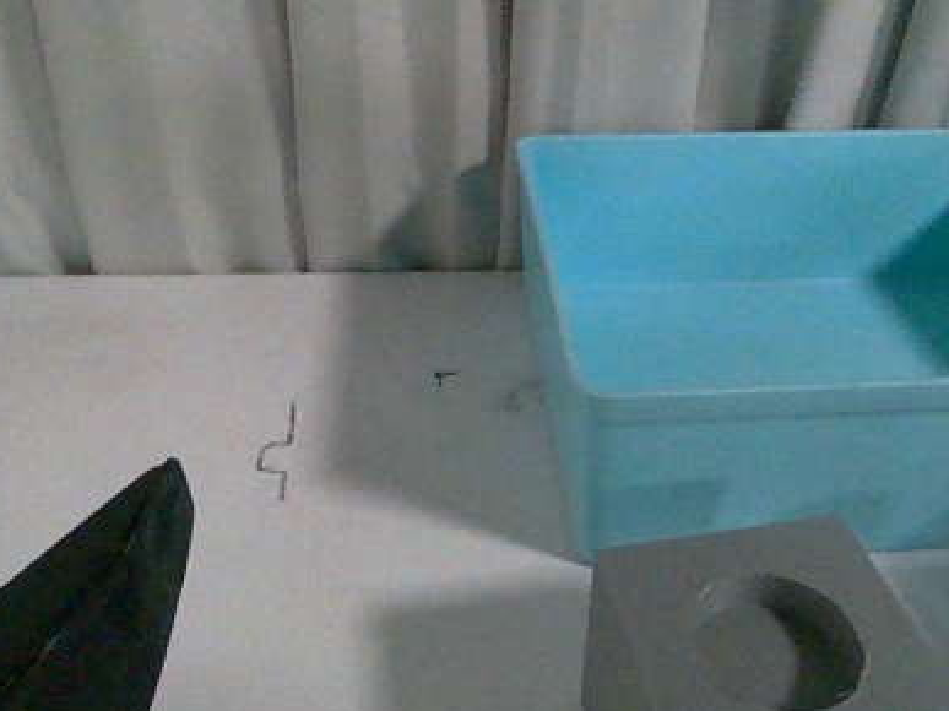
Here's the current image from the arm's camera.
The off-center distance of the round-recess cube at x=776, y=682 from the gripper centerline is 81 millimeters right.
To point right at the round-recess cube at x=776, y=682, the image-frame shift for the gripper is down.
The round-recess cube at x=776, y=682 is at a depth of 296 millimeters.
